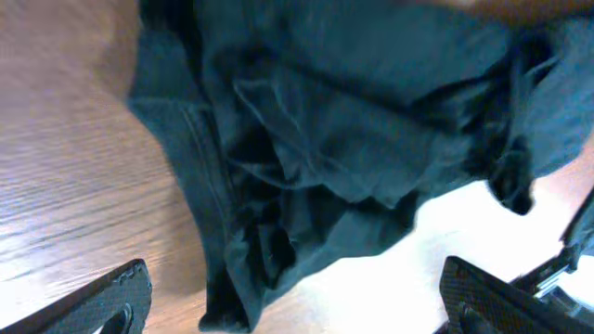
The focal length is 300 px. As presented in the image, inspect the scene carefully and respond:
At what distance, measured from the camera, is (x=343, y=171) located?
143 millimetres

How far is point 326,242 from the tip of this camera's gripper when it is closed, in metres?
0.05

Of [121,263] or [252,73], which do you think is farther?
[121,263]

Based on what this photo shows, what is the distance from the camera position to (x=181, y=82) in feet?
0.39

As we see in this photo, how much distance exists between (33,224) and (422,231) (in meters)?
0.28

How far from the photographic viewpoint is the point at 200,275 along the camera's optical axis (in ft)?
0.59

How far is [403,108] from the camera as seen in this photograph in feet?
0.56

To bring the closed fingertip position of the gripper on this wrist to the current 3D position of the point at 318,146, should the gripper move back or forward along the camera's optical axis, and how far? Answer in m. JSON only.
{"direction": "forward", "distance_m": 0.040}

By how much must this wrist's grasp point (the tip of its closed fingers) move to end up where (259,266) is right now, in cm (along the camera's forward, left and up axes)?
(6.0, 1.9, -1.7)

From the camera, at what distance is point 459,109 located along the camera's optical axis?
0.20m

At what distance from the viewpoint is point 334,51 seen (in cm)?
14.2

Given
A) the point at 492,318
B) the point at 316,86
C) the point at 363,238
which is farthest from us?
the point at 363,238

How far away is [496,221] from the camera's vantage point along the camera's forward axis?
0.35m

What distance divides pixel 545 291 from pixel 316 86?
648 mm

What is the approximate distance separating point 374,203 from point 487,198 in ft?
0.71

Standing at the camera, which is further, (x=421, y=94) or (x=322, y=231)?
(x=421, y=94)

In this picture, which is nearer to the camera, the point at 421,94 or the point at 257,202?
the point at 257,202

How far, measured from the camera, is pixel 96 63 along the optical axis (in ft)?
0.37

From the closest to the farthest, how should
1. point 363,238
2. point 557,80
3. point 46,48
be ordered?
point 46,48
point 363,238
point 557,80

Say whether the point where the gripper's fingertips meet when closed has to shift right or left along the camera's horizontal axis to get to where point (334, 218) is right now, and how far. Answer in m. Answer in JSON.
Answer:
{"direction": "right", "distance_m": 0.019}

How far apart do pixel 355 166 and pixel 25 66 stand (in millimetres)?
134

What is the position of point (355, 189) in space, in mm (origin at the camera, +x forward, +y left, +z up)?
(150, -29, -11)

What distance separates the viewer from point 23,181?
0.387 feet

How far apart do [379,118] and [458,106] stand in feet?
0.26

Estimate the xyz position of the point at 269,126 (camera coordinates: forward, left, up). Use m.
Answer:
(0.123, 0.011, 0.017)

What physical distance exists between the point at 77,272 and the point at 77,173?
0.175 ft

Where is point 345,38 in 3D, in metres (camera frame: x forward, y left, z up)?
(0.143, -0.023, 0.062)
